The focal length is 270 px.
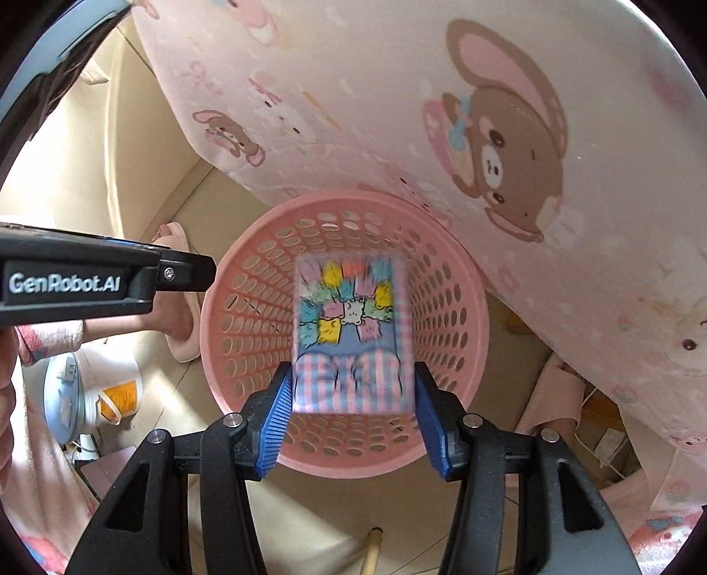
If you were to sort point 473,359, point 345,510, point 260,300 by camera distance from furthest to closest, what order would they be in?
1. point 345,510
2. point 260,300
3. point 473,359

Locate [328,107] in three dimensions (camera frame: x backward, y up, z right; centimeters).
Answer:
(-12.0, 10.3, -1.4)

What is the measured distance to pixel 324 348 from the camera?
4.58 inches

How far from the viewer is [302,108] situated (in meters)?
0.143

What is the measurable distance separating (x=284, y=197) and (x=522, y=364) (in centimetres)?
45.1

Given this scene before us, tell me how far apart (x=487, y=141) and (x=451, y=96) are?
18 mm

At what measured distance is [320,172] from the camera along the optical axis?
0.247m

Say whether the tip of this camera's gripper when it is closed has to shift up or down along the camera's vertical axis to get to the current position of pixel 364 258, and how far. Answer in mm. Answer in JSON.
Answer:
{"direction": "up", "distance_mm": 56}

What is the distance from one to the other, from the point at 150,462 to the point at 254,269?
0.226 meters

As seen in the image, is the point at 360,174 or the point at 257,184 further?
the point at 257,184

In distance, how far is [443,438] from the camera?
68 mm

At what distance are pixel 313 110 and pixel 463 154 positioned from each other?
4.14 inches

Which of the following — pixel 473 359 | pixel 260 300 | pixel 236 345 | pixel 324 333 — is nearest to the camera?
pixel 324 333

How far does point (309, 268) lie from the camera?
0.137 meters

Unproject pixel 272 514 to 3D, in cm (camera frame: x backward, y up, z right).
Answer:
(-38.4, -41.8, -15.5)

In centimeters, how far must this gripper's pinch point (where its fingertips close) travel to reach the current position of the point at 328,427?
17.5

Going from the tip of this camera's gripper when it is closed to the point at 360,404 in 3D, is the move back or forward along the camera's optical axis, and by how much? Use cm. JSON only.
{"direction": "back", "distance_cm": 2.6}

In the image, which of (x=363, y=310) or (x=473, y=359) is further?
(x=473, y=359)

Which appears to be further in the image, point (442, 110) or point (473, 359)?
point (473, 359)

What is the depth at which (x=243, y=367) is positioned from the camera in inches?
10.11

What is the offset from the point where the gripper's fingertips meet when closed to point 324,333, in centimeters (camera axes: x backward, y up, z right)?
(0.9, 2.1, -1.4)

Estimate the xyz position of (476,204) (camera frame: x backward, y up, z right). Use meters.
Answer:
(-0.110, 0.043, 0.056)

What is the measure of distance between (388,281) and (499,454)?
90 mm

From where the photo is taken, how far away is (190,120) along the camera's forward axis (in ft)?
0.633

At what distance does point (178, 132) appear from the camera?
0.341m

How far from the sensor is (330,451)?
220mm

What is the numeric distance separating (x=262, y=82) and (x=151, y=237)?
490mm
